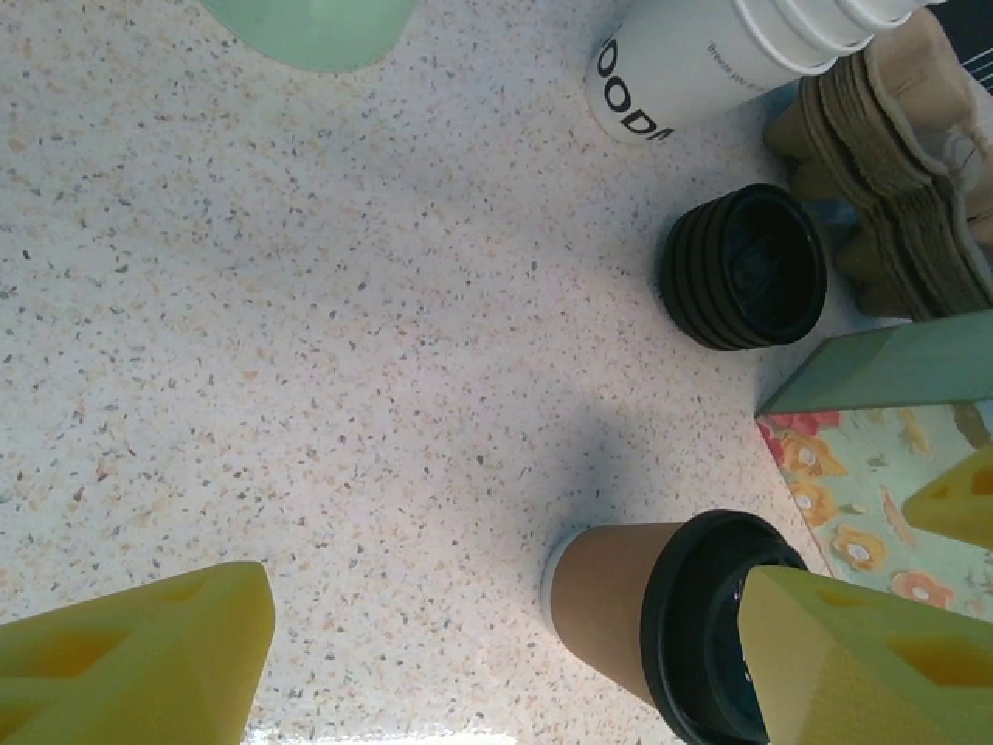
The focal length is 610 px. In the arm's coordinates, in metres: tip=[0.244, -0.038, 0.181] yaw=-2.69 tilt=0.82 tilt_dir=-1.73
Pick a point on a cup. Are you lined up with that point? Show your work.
Cup: at (627, 598)
Spot straight below the gripper: (276, 520)
Error right in the image ≈ 0.118 m
Error up in the image ≈ -0.028 m
Image right, in the arm's axes = (cos(yaw), sin(yaw)) = (cos(-2.69), sin(-2.69)) = (-0.900, -0.436)
Image up, in the arm's axes = (-sin(yaw), cos(yaw)) = (0.436, -0.900)
Move = error right · image right + error up · image up = 0.118 · (-0.900, -0.436) + (-0.028) · (0.436, -0.900) = (-0.118, -0.026) m
Target = tip + move = (0.244, -0.038) + (-0.118, -0.026) = (0.126, -0.064) m
Distance to move = √((-0.118)² + (-0.026)²) = 0.121 m
Lined up (within 0.02 m)? 0.121 ≥ 0.02, so no
